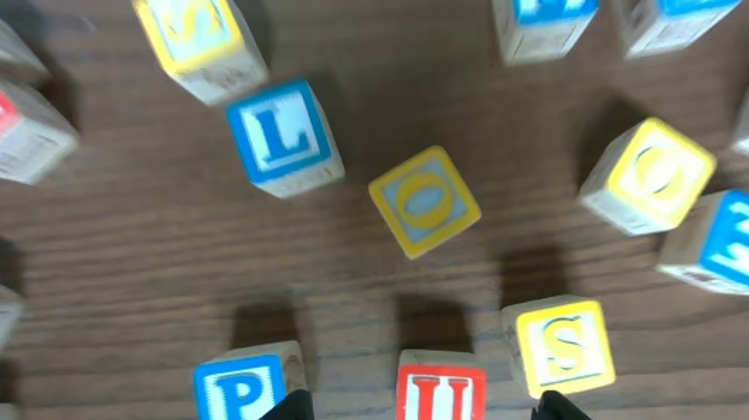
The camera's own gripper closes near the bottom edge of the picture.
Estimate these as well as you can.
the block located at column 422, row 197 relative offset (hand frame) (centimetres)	right by 0.1; up by 2.0; forward by 8.1
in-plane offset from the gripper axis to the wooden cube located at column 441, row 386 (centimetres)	right by 0.8; down by 3.7
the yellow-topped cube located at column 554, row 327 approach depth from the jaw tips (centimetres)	6.1
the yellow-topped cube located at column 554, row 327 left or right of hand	right
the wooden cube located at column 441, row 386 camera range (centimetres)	15.7
